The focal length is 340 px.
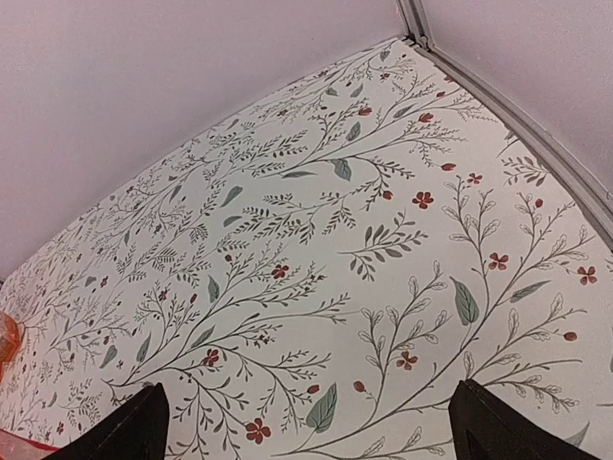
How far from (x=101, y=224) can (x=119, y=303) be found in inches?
8.85

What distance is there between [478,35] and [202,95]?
41.0cm

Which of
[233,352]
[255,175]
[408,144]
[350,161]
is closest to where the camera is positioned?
[233,352]

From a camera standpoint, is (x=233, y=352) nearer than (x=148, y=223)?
Yes

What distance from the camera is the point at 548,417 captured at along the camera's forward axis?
13.1cm

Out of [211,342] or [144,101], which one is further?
[144,101]

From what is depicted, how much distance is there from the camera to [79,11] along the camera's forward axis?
1.157 feet

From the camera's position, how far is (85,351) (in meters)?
0.33

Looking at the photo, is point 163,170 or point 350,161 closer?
point 350,161

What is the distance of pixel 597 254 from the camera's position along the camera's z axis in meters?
0.16

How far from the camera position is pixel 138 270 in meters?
0.37

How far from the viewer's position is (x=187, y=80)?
47.6 centimetres

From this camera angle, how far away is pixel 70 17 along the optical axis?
35.5cm

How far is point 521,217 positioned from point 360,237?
123 millimetres

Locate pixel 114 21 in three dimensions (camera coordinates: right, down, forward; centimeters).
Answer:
(-28.2, -30.7, 38.1)

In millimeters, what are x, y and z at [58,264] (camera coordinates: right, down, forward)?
(-461, 63, 516)

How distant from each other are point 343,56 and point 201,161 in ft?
0.90

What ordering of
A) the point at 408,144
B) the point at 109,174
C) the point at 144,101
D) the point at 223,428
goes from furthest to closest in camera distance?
the point at 109,174, the point at 144,101, the point at 408,144, the point at 223,428

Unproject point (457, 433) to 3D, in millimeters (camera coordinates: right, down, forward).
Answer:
(47, 63, 85)

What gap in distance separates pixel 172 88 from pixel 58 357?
0.43 m

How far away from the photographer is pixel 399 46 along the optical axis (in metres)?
0.42

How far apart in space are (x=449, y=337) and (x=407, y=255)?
0.222 feet

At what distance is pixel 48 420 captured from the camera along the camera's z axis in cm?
29.0
